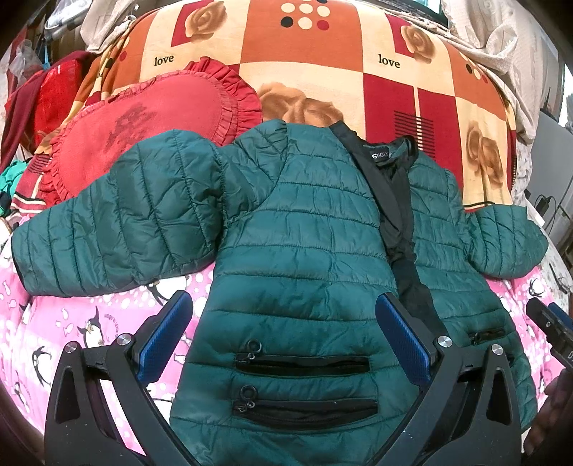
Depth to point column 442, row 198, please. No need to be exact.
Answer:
Roughly 337 mm.
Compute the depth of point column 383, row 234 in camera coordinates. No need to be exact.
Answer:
Roughly 285 mm.
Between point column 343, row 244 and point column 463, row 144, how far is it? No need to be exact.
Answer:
Roughly 446 mm.
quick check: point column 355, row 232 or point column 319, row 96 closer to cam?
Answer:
Point column 355, row 232.
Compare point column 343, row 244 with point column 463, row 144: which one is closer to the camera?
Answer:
Point column 343, row 244.
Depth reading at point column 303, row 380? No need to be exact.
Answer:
Roughly 144 mm.
